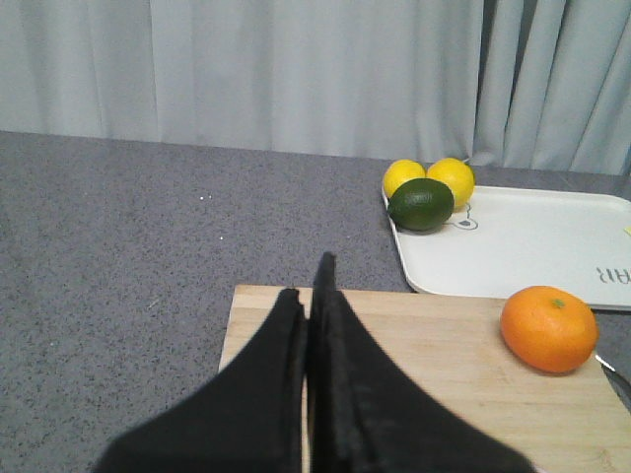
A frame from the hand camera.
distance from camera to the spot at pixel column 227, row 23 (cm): 71
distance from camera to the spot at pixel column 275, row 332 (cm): 10
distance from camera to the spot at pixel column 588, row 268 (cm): 58
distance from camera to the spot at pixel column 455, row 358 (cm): 43
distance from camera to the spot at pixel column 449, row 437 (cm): 6
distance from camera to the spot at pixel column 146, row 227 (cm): 59
